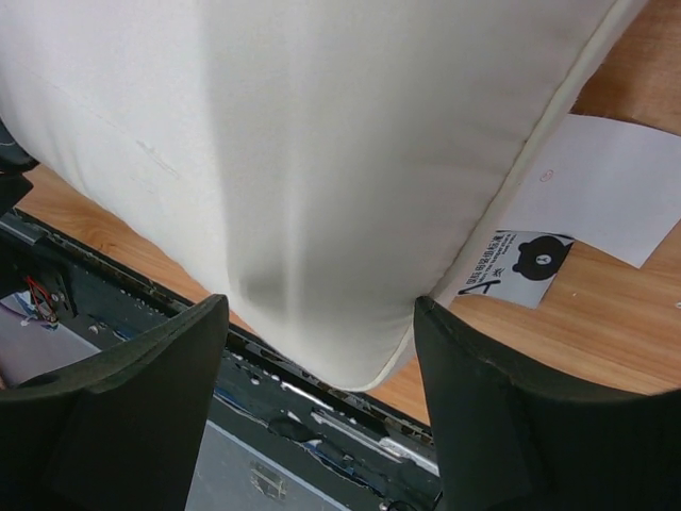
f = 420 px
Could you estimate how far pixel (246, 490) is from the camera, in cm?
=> Pixel (246, 490) sits about 45.8 cm away.
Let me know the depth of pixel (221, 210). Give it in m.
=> I'd estimate 0.140 m.
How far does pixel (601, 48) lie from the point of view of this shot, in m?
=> I'd estimate 0.098 m.
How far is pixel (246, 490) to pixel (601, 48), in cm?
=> Roughly 50.5 cm.
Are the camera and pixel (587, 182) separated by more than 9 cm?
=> yes
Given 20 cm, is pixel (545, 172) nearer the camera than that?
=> yes
